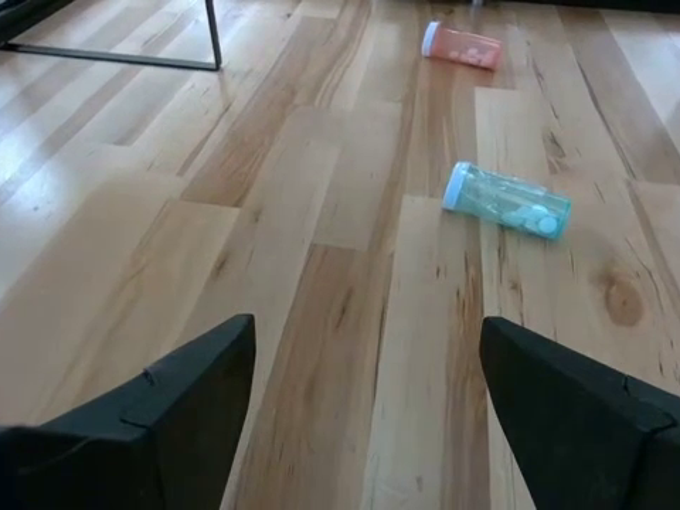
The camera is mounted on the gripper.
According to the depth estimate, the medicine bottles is 24 cm from the camera.
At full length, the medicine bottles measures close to 6 cm.
